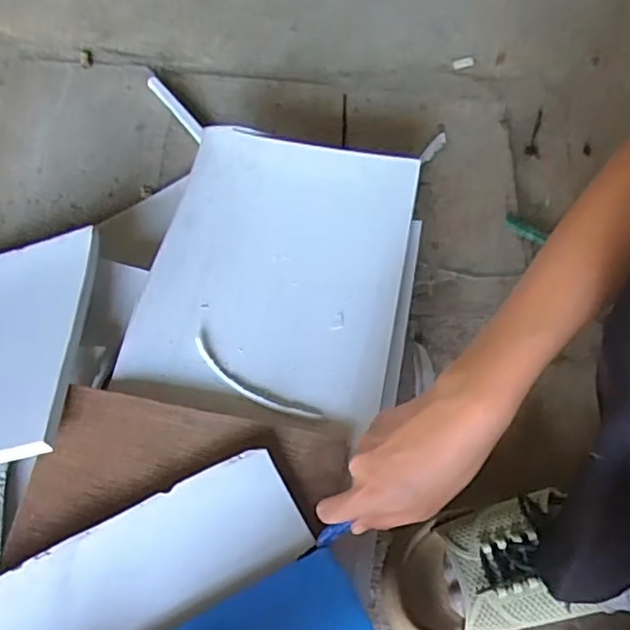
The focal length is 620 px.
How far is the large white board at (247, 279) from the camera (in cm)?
55.1
